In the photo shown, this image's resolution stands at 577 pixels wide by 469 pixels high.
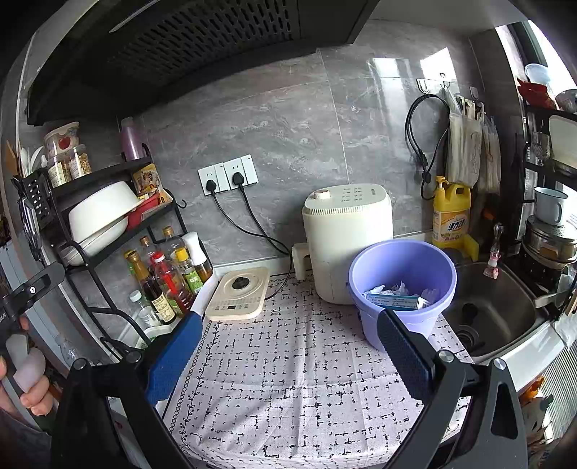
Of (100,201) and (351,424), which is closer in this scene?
(351,424)

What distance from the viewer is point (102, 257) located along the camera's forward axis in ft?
1.129

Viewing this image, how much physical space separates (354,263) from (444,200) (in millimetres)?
411

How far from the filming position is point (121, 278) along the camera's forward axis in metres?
0.552

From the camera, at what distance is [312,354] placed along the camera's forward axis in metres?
0.429

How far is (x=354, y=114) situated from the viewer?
20.43 inches

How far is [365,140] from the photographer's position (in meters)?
0.551

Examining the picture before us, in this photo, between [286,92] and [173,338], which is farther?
[286,92]

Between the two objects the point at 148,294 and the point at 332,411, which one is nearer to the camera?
the point at 332,411

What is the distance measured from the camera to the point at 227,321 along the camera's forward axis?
0.576 meters

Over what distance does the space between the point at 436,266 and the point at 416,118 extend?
0.451 meters

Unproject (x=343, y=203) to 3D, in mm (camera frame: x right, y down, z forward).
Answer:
(114, -92, 444)

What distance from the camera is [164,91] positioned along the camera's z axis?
48.4 cm

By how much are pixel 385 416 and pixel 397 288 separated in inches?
10.14

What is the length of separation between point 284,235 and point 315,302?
0.798 feet

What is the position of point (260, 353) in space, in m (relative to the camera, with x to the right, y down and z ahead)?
(-0.062, 0.239, 0.461)

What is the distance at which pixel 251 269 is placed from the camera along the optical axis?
0.747 m

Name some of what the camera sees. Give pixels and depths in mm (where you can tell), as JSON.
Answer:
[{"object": "sink", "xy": [494, 310]}, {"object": "cream induction cooker", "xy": [239, 294], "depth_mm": 634}, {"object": "pale patterned cloth", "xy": [289, 379], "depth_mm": 384}, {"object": "cream countertop appliance", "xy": [346, 242], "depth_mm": 444}]
